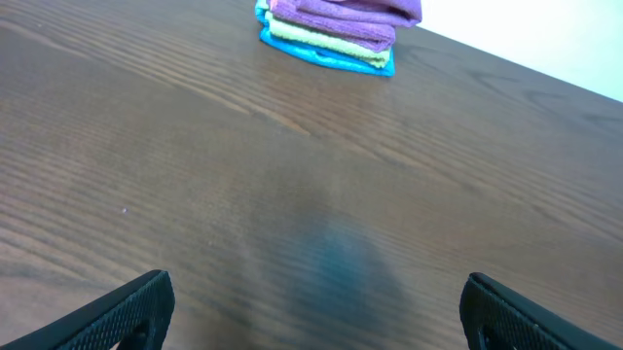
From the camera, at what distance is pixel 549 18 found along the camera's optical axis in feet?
1.638

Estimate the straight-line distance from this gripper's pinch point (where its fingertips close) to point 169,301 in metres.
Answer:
0.044

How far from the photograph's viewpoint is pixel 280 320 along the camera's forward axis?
0.645 feet

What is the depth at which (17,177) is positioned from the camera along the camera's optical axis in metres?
0.212

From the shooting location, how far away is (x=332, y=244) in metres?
0.239

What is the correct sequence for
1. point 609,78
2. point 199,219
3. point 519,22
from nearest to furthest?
point 199,219 < point 519,22 < point 609,78

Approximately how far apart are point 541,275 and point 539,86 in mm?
379

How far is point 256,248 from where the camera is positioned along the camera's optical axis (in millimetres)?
222

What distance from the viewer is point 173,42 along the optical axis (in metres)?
0.346

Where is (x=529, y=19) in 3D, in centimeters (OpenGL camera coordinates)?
(34.8, 25.2, -50.5)

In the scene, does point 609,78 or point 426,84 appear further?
point 609,78

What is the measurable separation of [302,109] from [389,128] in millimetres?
98

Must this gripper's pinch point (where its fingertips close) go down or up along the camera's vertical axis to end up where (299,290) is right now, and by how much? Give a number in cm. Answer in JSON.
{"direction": "down", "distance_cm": 4.3}

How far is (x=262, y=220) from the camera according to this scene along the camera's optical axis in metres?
0.237

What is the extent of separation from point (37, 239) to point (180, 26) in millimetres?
277

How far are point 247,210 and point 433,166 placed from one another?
0.195 meters

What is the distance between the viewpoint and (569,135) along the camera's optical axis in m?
0.434

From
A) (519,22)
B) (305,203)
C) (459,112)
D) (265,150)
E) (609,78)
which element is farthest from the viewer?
(609,78)

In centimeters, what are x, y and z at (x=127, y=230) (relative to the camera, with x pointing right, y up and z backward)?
(-12.4, -3.7, -20.8)

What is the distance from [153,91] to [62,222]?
0.463 feet

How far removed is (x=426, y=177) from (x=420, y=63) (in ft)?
0.728

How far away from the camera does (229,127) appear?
0.287 metres

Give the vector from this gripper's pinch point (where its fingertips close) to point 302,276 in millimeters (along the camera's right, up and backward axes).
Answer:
(-7, -36, -123)

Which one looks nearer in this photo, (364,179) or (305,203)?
(305,203)

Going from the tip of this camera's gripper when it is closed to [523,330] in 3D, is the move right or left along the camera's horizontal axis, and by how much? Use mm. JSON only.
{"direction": "right", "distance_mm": 47}

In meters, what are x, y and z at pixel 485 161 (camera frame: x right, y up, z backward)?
(0.191, 0.015, -0.350)

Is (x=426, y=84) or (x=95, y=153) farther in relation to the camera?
(x=426, y=84)
